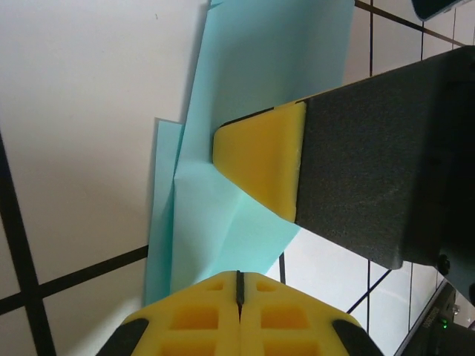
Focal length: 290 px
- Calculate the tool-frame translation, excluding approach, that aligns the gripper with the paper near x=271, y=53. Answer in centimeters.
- 1.3 centimeters right, then 6.5 centimeters up
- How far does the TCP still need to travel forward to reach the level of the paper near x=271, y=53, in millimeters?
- Approx. 69 millimeters
